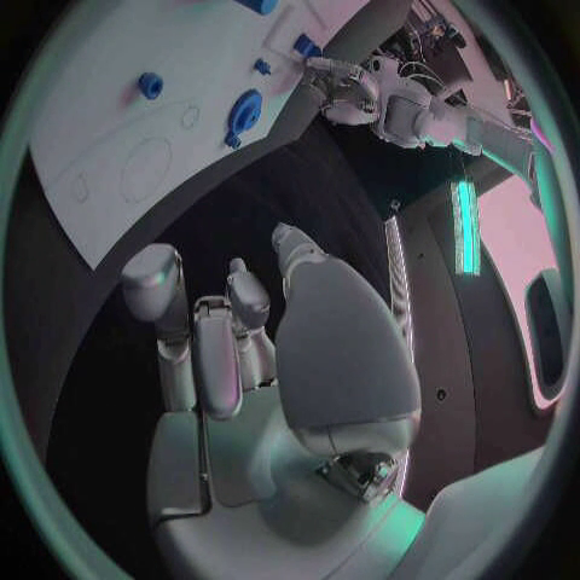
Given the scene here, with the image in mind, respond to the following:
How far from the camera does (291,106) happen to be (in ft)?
1.024

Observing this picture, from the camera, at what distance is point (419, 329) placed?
4.014 feet

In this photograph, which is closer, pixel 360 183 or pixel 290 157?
pixel 290 157

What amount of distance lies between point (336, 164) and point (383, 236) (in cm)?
107.6

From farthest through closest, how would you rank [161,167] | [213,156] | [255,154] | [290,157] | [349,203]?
[349,203], [290,157], [255,154], [213,156], [161,167]

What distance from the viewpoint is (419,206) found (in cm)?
184.9

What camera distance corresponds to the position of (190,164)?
0.574 feet

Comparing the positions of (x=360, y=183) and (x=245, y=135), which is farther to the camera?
(x=360, y=183)

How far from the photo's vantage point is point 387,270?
184.7cm

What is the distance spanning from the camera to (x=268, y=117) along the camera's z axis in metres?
0.261

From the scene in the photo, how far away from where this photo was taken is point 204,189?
0.922 ft

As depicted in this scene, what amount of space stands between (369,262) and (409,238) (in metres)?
0.918

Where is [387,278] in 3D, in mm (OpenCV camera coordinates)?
(1254, -115, 1784)

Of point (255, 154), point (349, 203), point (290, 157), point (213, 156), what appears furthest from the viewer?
point (349, 203)

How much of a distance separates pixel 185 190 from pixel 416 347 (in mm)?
1762

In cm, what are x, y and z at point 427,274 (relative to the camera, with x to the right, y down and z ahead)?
(154.4, -13.3, 138.1)

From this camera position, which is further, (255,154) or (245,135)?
(255,154)

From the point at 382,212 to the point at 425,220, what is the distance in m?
0.684

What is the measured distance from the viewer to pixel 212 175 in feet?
0.889

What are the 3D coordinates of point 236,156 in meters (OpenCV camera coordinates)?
(-0.108, -0.233, 0.300)

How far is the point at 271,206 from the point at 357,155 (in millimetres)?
2015

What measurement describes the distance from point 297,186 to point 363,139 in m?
1.811

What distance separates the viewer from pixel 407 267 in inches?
64.41
